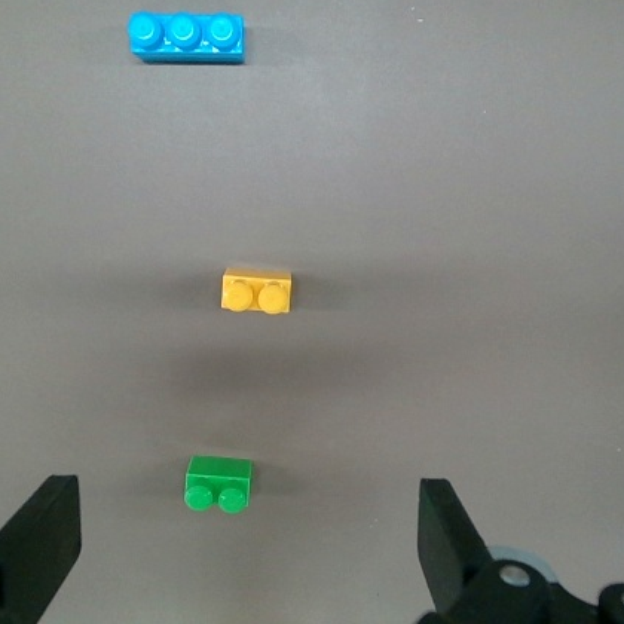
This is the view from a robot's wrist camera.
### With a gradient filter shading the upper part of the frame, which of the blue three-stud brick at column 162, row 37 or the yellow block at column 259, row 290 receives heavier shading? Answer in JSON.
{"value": "the blue three-stud brick"}

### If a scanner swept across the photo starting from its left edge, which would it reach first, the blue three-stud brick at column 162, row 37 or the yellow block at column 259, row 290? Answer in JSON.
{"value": "the blue three-stud brick"}

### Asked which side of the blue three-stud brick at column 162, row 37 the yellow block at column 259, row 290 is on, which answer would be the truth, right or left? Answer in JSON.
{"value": "right"}

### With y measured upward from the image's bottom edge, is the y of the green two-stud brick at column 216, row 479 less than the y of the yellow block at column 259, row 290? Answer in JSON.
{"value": "yes"}

